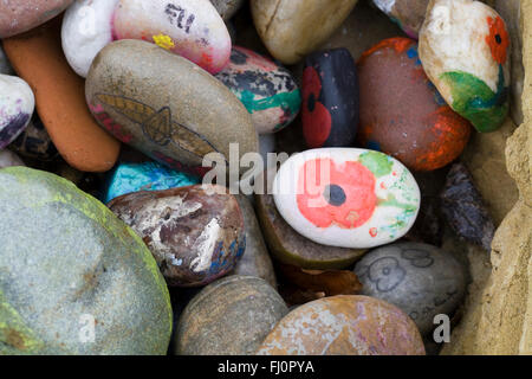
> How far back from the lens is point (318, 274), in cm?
43.2 cm
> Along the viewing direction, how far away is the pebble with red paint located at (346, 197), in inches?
16.2 in
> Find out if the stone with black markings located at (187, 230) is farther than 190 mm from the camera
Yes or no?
yes
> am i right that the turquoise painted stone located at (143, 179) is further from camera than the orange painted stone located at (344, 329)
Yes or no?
yes
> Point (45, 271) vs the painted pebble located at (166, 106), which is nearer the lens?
point (45, 271)
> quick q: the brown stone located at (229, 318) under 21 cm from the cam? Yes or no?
no
